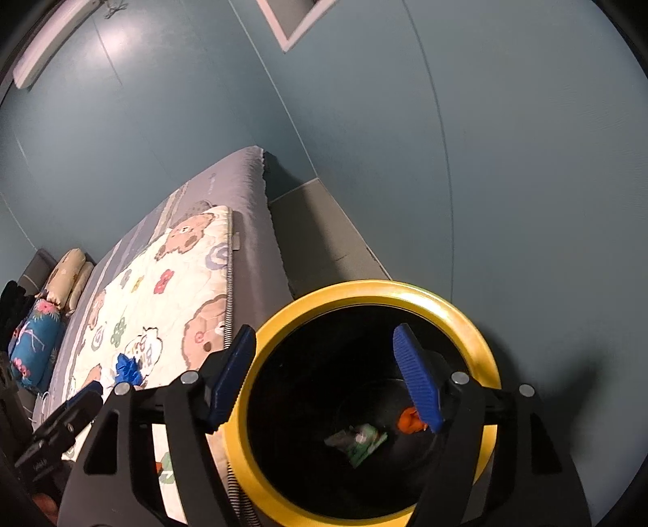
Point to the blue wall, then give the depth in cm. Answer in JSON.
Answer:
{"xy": [527, 162], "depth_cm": 13.1}

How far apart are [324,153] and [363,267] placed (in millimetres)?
513

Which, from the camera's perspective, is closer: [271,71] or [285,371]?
[285,371]

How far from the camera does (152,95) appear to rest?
1.027 meters

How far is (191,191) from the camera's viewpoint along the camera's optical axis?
1.190m

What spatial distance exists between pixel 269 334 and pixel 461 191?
10.88 inches

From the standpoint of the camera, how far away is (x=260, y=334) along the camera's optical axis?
275mm

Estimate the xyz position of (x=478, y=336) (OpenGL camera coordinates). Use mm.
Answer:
(135, -65, -182)

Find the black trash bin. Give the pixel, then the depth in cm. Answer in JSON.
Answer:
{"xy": [371, 290], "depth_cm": 26.6}

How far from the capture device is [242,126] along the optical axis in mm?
1378

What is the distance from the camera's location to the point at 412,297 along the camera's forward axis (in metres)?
0.241

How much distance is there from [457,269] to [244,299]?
37.4 centimetres

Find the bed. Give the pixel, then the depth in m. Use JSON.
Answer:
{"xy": [259, 227], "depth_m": 0.727}

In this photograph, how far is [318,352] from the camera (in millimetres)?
309

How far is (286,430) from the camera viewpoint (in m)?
0.270

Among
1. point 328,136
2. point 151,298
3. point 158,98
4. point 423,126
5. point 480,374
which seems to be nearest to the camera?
point 480,374

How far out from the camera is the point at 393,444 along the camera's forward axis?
30.3cm

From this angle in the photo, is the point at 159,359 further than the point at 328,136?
No

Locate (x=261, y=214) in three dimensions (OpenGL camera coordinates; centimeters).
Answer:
(-22.0, 16.8, -83.5)

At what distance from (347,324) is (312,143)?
3.720ft
